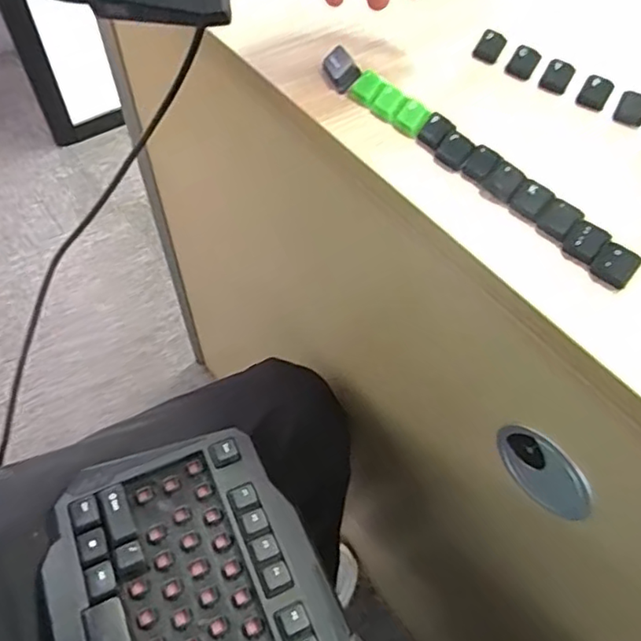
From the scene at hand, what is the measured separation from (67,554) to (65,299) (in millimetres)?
922

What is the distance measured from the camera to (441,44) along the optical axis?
15.57 inches

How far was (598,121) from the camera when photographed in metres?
0.355

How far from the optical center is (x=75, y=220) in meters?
1.310

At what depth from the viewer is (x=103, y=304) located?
120.8cm

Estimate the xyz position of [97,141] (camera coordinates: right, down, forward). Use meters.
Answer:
(-0.561, -0.449, 1.496)

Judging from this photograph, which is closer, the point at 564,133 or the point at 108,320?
the point at 564,133

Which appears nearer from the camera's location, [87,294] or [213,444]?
[213,444]

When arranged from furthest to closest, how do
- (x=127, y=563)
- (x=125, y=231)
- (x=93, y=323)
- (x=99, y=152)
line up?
(x=99, y=152)
(x=125, y=231)
(x=93, y=323)
(x=127, y=563)

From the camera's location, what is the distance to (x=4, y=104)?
159.9cm

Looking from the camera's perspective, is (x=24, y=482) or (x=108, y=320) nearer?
(x=24, y=482)

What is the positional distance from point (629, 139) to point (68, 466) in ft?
1.428

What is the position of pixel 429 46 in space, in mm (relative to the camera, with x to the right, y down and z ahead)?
(73, -184, 394)

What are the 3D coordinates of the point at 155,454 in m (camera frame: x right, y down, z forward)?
(-0.121, 0.098, 0.436)

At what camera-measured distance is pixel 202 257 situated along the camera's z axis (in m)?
0.719

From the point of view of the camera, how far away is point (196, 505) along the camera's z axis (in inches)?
16.37

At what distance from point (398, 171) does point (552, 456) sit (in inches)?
7.54

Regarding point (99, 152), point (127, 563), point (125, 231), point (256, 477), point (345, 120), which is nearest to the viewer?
point (345, 120)

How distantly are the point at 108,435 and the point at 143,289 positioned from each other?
79.4cm

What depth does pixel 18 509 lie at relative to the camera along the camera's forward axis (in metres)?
0.409

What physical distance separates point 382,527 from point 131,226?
848 mm

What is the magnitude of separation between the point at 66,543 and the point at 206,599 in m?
0.100

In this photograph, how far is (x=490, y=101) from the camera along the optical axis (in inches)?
14.81
